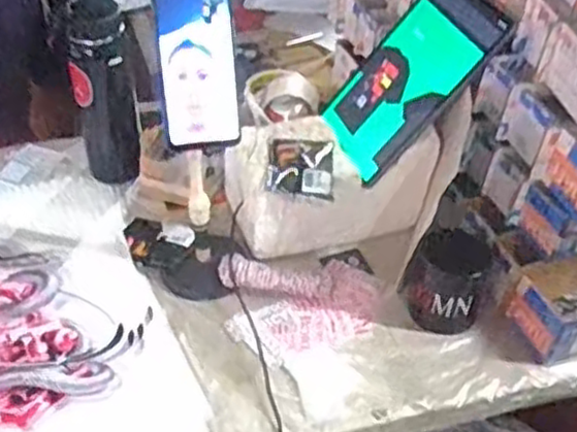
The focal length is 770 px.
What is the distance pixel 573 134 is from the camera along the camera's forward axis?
2.627 ft

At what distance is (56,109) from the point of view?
1.93 metres

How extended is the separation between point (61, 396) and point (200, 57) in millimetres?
395

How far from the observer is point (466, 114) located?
0.94 metres

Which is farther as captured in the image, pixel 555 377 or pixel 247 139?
pixel 247 139

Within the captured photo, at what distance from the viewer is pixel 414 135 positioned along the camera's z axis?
3.087 ft

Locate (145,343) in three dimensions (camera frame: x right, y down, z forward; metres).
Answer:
(-0.169, 0.151, 0.893)

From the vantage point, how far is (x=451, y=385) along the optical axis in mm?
849

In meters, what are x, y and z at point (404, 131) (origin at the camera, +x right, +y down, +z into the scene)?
(0.141, -0.103, 0.946)

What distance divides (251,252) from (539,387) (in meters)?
0.37

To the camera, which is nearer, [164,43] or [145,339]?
[164,43]

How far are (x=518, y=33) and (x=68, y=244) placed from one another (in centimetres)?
62.0

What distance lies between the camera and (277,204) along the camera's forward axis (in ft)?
3.06

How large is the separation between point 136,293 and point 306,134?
30.2 centimetres

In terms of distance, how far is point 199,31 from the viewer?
0.74 meters

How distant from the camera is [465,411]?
835mm

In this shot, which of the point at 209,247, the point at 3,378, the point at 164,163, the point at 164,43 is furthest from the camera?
the point at 164,163

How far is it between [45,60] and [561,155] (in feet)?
4.58

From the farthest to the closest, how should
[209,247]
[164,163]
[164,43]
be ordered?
[164,163], [209,247], [164,43]

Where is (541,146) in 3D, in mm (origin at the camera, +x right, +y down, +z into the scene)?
(271, -74, 835)

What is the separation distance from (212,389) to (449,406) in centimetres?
25.9

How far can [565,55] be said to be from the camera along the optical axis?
809 mm

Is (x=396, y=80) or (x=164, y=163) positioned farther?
(x=164, y=163)
